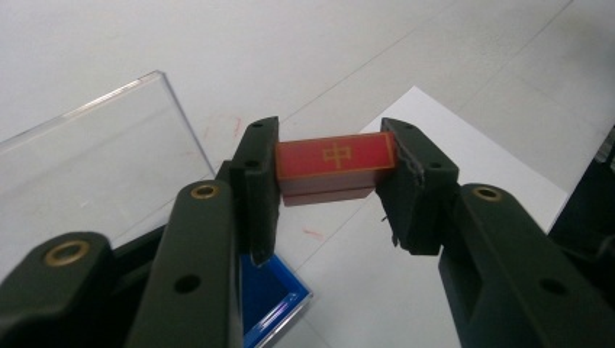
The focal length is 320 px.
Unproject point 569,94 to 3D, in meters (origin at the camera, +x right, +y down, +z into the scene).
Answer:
(0.255, -0.077, 0.305)

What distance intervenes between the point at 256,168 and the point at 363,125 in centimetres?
19.3

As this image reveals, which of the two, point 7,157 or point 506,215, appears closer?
point 506,215

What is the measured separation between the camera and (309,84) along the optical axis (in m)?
0.276

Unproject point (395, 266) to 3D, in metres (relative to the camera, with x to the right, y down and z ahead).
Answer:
(0.057, 0.060, 0.205)

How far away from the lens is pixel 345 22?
0.324m

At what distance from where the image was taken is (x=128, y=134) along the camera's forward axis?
233 millimetres

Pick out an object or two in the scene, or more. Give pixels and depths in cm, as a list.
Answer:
- red block (335, 161): 9.3 cm
- tabletop (450, 65): 30.7 cm

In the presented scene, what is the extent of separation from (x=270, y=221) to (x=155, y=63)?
0.246 m

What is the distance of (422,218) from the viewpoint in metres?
0.084

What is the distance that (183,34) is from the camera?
291 millimetres

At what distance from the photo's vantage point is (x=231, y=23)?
1.000 ft

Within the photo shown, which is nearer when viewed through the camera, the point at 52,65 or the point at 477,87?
the point at 52,65

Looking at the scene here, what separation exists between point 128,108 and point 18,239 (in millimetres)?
112

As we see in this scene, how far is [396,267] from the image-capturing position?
0.205m

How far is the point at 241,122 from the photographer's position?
24.9 cm

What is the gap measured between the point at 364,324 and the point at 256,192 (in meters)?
0.144

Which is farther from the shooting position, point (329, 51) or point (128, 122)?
point (329, 51)
